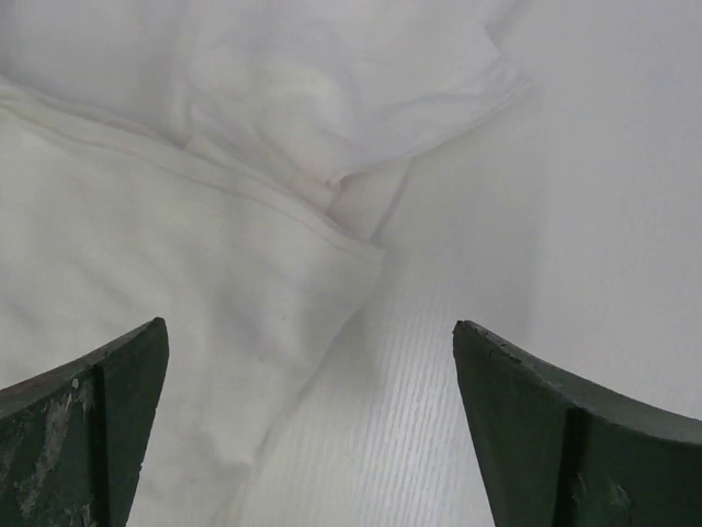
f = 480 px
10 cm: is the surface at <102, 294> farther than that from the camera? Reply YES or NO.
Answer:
YES
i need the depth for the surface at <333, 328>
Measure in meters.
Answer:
0.238 m
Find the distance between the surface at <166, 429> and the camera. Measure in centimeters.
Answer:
22.6 cm
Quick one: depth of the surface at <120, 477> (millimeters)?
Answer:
109 mm
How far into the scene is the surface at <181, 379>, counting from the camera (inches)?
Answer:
9.0 in
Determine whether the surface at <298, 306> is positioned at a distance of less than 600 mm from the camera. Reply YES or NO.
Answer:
YES
